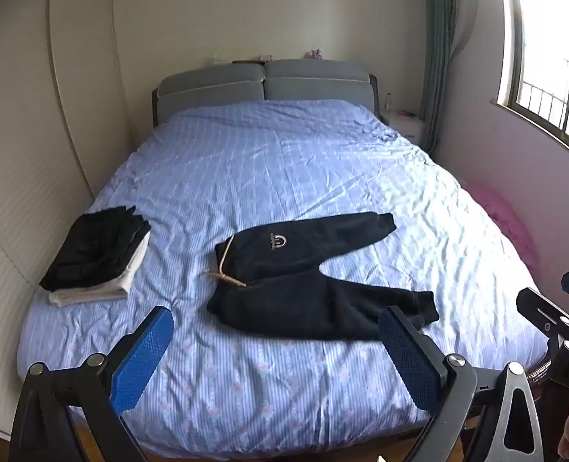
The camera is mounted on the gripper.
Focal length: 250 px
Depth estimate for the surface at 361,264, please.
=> approximately 60 cm
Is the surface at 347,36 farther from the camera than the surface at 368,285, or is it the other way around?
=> the surface at 347,36
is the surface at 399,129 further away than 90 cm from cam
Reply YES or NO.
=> YES
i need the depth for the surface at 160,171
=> approximately 100 cm
